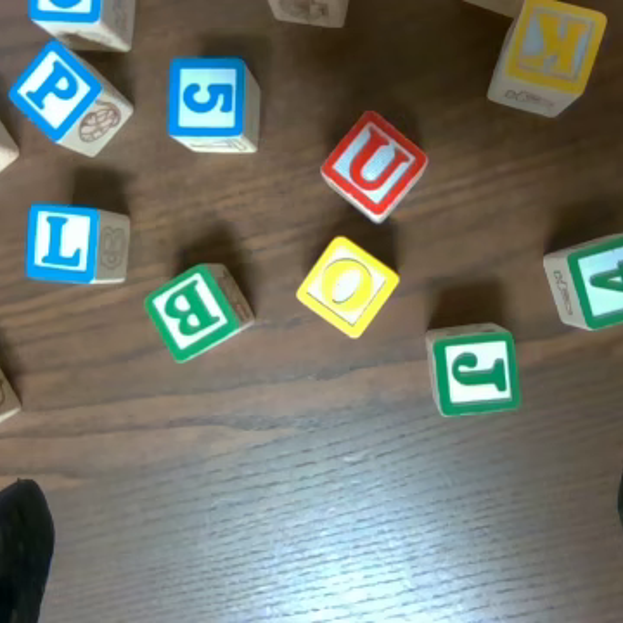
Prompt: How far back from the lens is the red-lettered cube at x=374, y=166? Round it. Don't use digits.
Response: Eight inches

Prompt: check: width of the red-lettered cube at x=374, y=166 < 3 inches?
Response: Yes

